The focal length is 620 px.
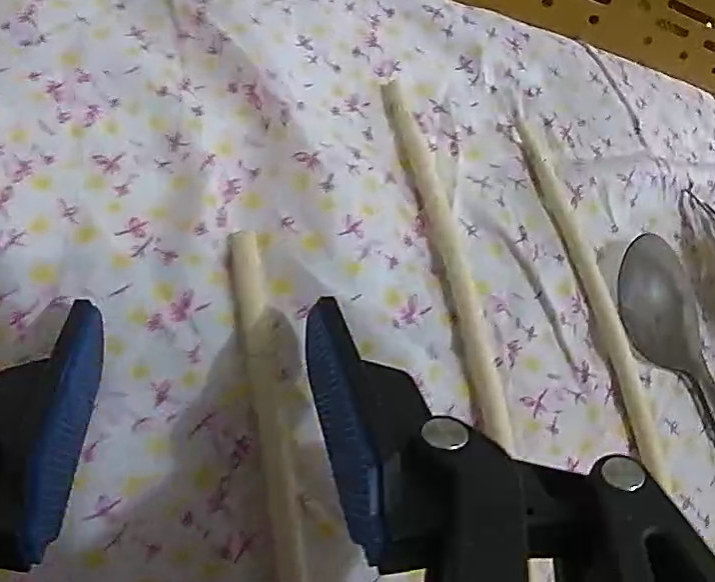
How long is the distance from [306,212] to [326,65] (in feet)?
0.171

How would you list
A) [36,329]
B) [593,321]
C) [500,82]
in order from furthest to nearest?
[500,82], [593,321], [36,329]

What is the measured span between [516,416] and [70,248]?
0.372 ft

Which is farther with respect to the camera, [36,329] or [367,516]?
[36,329]

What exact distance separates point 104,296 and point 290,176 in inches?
2.20

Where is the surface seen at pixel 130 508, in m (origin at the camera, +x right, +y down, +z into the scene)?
(-0.042, 0.045, 0.112)

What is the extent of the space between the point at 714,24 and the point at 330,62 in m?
0.176

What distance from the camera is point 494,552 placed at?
2.67 inches

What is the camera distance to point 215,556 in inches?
4.48

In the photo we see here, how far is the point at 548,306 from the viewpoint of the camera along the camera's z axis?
0.164 m

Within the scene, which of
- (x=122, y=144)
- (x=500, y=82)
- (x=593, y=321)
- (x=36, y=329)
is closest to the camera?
(x=36, y=329)

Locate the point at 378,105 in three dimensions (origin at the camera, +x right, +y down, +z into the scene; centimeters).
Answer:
(0.7, -5.3, 17.3)

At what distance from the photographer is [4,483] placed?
67 mm

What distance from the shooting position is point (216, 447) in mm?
123

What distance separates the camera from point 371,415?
0.298 feet

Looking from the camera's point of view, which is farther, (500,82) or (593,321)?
(500,82)

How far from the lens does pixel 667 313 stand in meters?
0.176

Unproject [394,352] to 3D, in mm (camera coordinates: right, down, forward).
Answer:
(9, 14, 144)

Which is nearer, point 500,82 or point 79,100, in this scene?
point 79,100

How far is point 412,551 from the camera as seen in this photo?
0.076 m

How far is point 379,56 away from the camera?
0.183 m

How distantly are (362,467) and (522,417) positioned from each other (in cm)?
7.7

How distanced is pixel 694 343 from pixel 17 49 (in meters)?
0.223
